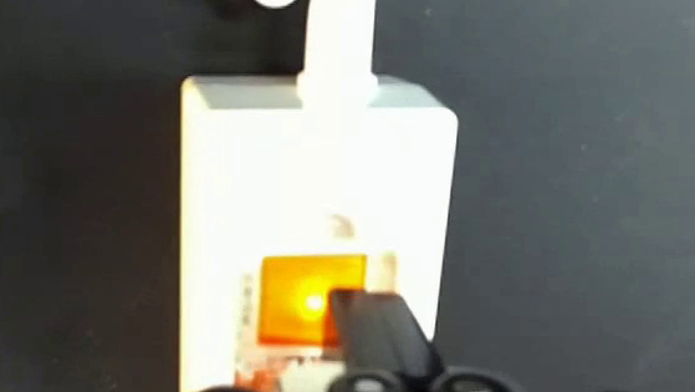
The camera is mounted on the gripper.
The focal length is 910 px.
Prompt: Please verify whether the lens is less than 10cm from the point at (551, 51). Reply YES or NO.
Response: NO

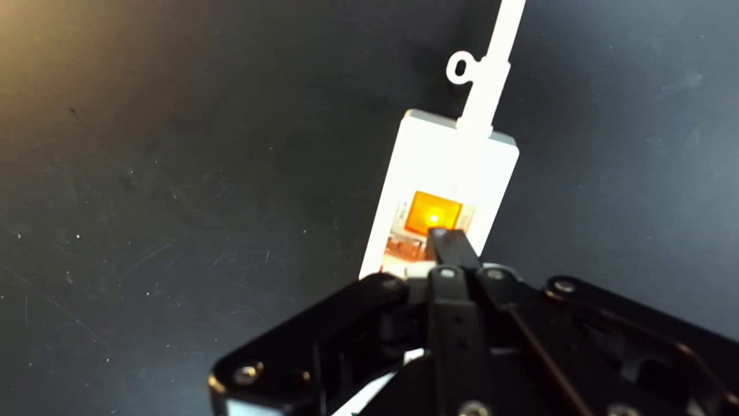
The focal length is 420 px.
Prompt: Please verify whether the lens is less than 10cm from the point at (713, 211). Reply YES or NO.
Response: NO

